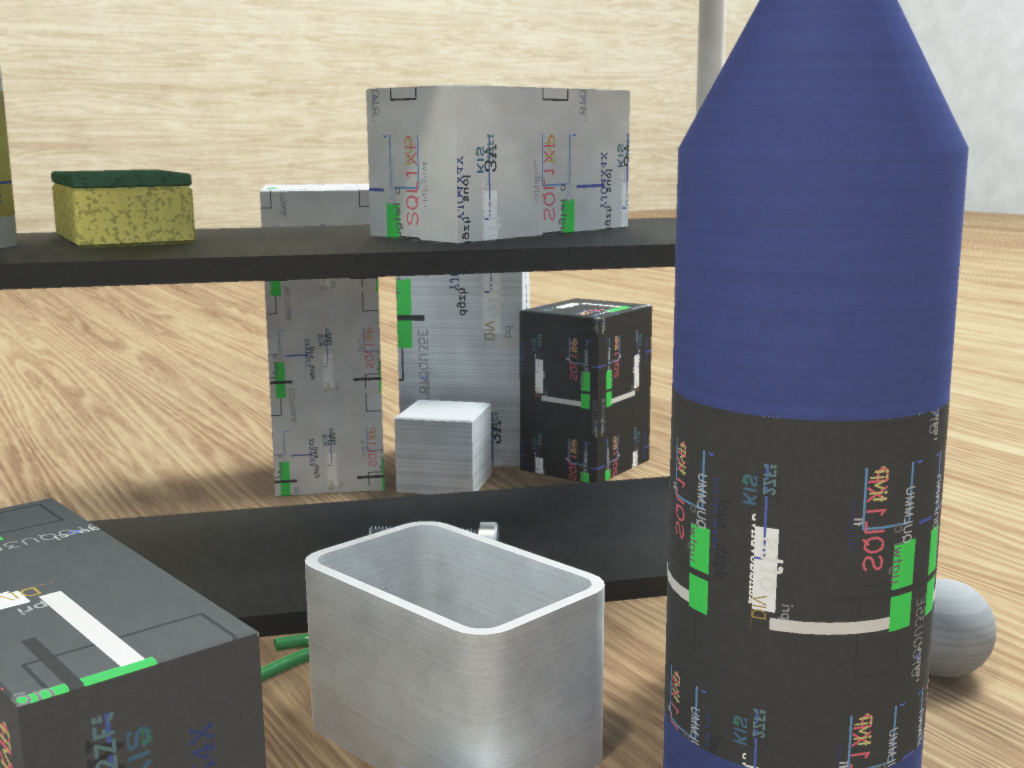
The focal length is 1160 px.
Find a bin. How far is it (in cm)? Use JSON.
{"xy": [447, 670], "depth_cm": 40.4}
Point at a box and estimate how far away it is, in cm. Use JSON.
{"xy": [585, 388], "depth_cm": 78.9}
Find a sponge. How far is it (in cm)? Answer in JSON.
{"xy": [123, 207], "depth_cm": 56.5}
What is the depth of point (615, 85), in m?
3.422
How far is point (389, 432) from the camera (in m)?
0.942
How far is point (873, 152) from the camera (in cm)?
32.3
